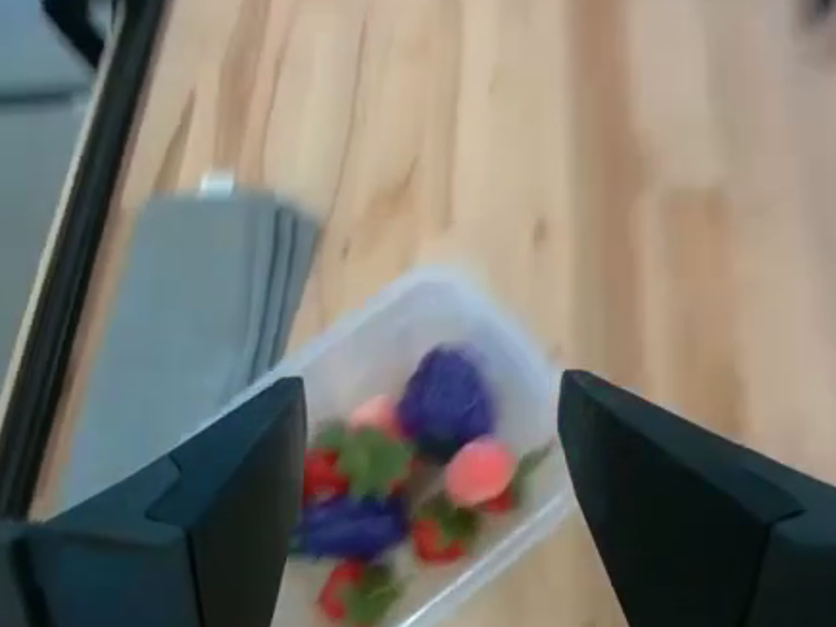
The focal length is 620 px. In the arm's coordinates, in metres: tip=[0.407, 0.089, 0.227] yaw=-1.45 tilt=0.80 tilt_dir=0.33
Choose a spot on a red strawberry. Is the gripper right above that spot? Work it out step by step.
Red strawberry: at (444, 526)
Going straight down, the gripper lands at: (491, 513)
Offset right in the picture ≈ -0.021 m
Offset up in the picture ≈ -0.006 m
Picture right, in the arm's axes = (cos(yaw), sin(yaw)) = (cos(-1.45), sin(-1.45)) = (0.121, -0.993)
Picture up, in the arm's axes = (-sin(yaw), cos(yaw)) = (0.993, 0.121)
Move = offset right * picture right + offset up * picture up = -0.021 * (0.121, -0.993) + (-0.006) * (0.993, 0.121) = (-0.008, 0.020) m
Goal = tip + move = (0.407, 0.089) + (-0.008, 0.020) = (0.399, 0.109) m
Length of the move = sqrt((-0.008)^2 + 0.020^2) = 0.022 m
Lined up (within 0.02 m)? 0.022 >= 0.02, so no
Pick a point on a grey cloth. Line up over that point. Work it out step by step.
Grey cloth: at (221, 249)
Going straight down, the gripper lands at: (491, 513)
Offset right in the picture ≈ -0.154 m
Offset up in the picture ≈ 0.164 m
Picture right, in the arm's axes = (cos(yaw), sin(yaw)) = (cos(-1.45), sin(-1.45)) = (0.121, -0.993)
Picture up, in the arm's axes = (-sin(yaw), cos(yaw)) = (0.993, 0.121)
Move = offset right * picture right + offset up * picture up = -0.154 * (0.121, -0.993) + 0.164 * (0.993, 0.121) = (0.144, 0.173) m
Goal = tip + move = (0.407, 0.089) + (0.144, 0.173) = (0.551, 0.262) m
Length of the move = sqrt(0.144^2 + 0.173^2) = 0.225 m
Lined up to begin with (within 0.02 m)? 0.225 >= 0.02, so no
